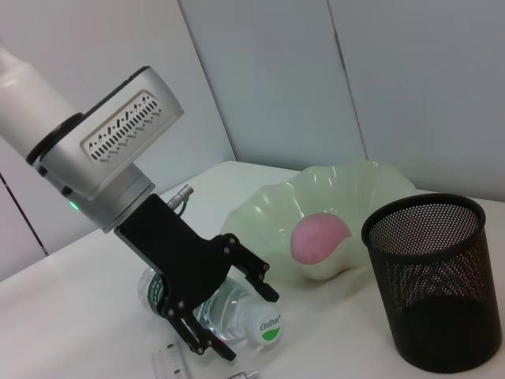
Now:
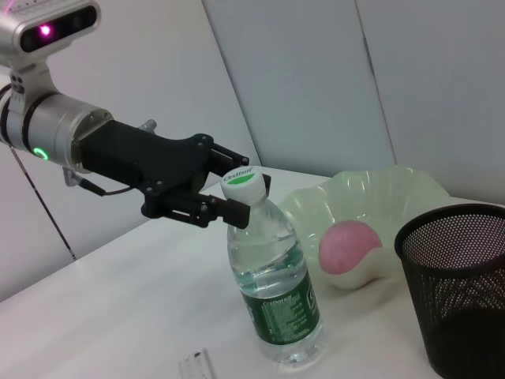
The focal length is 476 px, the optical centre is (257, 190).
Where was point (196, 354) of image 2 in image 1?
[169, 346]
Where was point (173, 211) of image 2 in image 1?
moved
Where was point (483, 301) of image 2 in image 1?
[447, 288]
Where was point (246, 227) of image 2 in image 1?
moved
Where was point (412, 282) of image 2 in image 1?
[378, 269]
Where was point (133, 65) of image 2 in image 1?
[105, 59]
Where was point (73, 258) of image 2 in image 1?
[46, 254]
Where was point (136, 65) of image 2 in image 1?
[108, 58]
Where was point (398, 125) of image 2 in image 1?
[369, 120]
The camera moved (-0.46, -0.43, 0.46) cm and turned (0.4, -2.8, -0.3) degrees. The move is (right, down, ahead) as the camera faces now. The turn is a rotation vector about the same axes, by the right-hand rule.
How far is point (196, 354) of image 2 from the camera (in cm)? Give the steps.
In image 1: (169, 346)
Lens distortion: small
With the camera's turn undone = (169, 346) rotated by (-0.4, 2.8, 0.3) degrees = (192, 348)
Parallax in y = 348 - 354 = -6 px, too small to triangulate
Depth ≈ 47.4 cm
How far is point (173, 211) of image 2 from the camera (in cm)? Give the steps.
In image 1: it moved, so can't triangulate
Depth ≈ 36.3 cm
